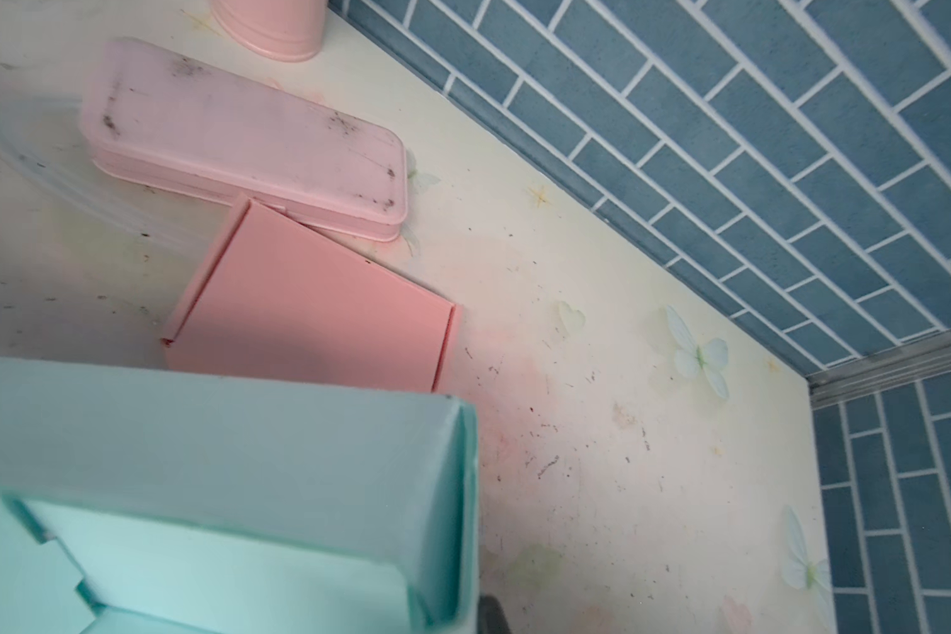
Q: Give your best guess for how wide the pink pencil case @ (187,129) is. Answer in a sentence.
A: To grasp the pink pencil case @ (187,129), the gripper must open about 9.0 cm.
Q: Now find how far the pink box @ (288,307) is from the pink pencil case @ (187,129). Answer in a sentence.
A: From the pink pencil case @ (187,129) to the pink box @ (288,307) it is 13.5 cm.
